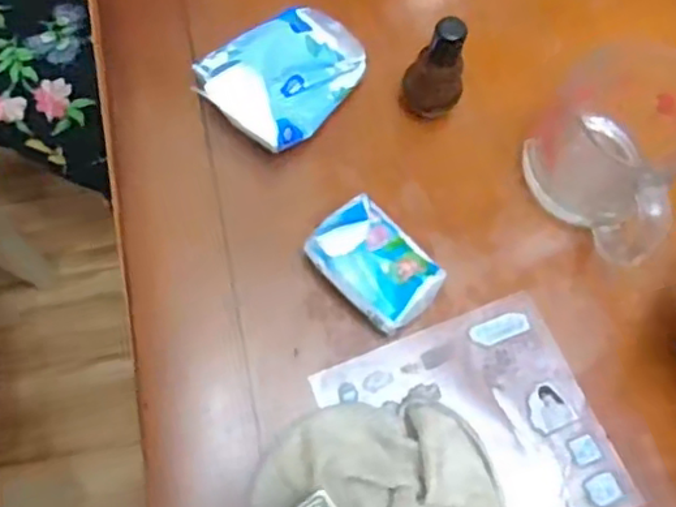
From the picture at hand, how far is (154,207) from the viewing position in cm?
49.0

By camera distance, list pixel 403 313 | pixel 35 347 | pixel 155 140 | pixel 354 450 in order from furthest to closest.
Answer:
pixel 35 347 → pixel 155 140 → pixel 403 313 → pixel 354 450

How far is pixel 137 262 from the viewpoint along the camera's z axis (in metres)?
0.477

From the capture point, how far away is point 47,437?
117.8 cm

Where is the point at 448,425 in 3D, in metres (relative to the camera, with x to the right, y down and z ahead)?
(0.062, 0.097, 0.443)

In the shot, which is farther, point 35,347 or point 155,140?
point 35,347

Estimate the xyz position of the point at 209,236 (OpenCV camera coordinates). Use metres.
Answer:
(-0.084, -0.011, 0.489)

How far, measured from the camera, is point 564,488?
455mm

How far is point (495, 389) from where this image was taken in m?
0.471

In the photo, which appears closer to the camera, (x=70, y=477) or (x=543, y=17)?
(x=543, y=17)

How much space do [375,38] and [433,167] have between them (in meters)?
0.107

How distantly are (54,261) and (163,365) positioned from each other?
0.781m

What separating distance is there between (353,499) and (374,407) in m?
0.067

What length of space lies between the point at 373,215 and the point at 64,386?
0.879m

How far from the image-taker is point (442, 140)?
0.516 meters

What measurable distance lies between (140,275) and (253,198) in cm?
8.9

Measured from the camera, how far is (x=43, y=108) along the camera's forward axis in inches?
33.46

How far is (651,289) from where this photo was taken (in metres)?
0.491

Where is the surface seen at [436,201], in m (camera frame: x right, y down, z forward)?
(0.065, -0.035, 0.505)

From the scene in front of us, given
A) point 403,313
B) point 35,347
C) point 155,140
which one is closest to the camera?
point 403,313

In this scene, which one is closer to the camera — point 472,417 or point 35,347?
point 472,417

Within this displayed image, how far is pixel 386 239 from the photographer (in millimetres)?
471
